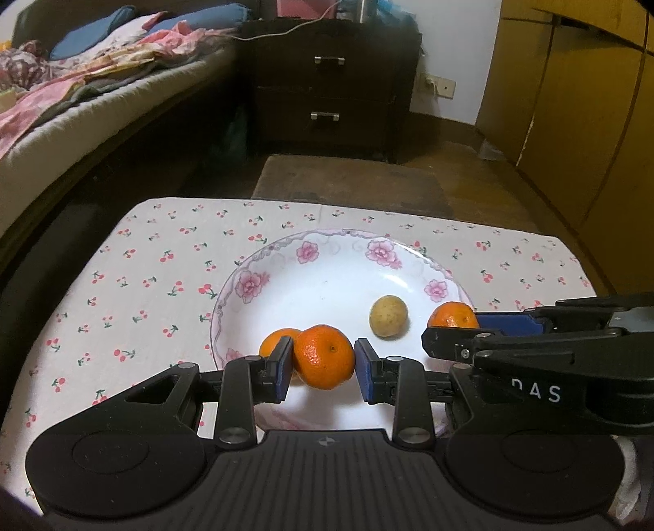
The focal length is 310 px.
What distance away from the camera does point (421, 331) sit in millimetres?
225

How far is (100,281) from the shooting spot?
237 millimetres

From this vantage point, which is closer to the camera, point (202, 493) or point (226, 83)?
point (202, 493)

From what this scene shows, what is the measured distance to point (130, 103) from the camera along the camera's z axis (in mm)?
321

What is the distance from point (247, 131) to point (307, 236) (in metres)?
0.836

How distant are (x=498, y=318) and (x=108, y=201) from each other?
17.36 inches

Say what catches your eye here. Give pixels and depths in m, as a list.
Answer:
- plate (300,293): 0.242 m

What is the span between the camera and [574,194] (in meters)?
0.650

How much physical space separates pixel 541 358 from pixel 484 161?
54.91 inches

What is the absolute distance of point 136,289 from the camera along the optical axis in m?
0.238

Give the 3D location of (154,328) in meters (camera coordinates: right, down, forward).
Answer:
(-0.137, 0.043, 0.213)

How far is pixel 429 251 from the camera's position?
300 millimetres

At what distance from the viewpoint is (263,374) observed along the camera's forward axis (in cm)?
10.8

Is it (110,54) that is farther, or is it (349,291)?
(110,54)

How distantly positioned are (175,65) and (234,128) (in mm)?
407

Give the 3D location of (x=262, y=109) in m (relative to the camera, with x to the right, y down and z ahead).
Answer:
(-0.211, -0.548, 0.891)

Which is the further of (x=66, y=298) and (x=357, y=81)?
(x=357, y=81)

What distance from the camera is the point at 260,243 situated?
294 millimetres
